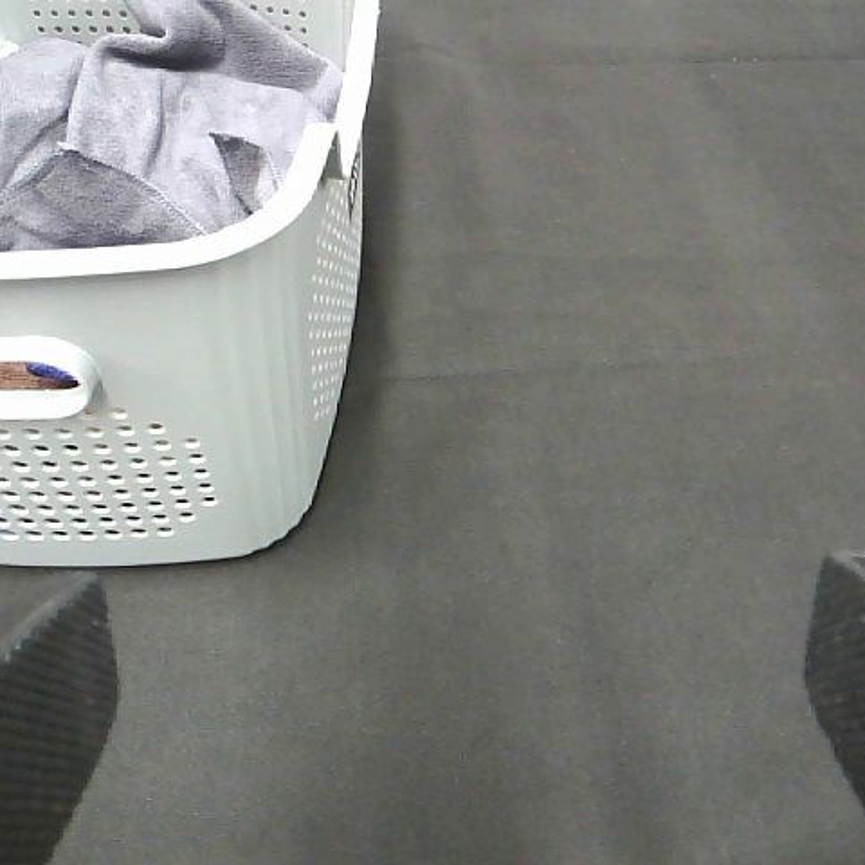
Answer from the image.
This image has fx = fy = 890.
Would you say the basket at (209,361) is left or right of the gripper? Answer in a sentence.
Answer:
The basket at (209,361) is positioned to the gripper's left.
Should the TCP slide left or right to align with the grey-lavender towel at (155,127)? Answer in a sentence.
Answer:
To bring the tool in line with the grey-lavender towel at (155,127), nudge it left.
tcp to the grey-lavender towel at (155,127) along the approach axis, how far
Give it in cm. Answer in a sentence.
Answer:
The fingertips would come level with the grey-lavender towel at (155,127) after a forward move of 41.1 cm.
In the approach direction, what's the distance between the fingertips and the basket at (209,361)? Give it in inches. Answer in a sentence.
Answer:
Looking down the gripper's axis, the fingertips are behind the basket at (209,361) by 6.7 in.
